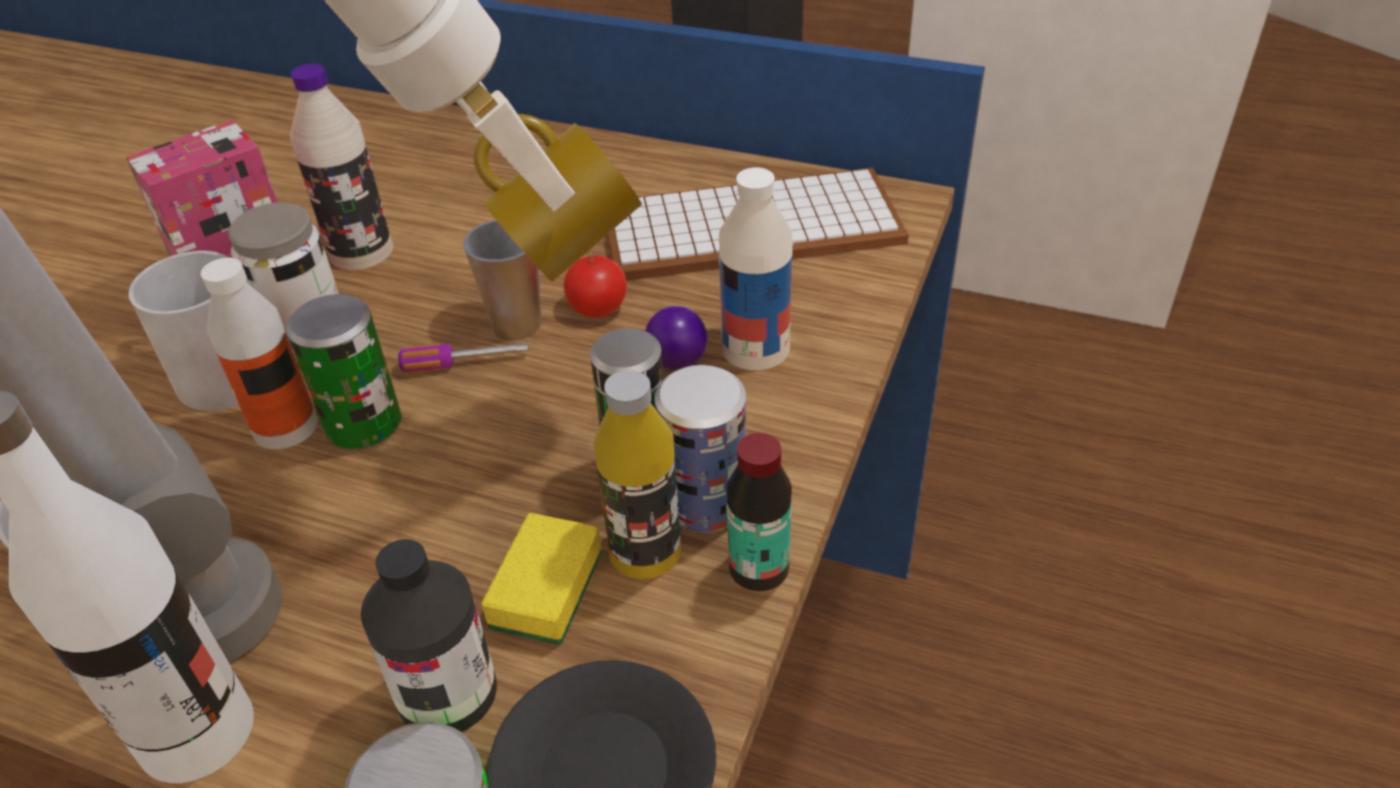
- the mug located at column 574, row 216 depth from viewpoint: 77.5 cm.
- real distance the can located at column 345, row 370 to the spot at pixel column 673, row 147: 54.8 cm.
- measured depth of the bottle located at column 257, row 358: 88.1 cm.
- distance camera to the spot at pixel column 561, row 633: 78.6 cm.
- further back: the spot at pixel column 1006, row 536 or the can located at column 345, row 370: The spot at pixel column 1006, row 536.
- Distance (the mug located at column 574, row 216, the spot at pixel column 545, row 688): 32.5 cm.
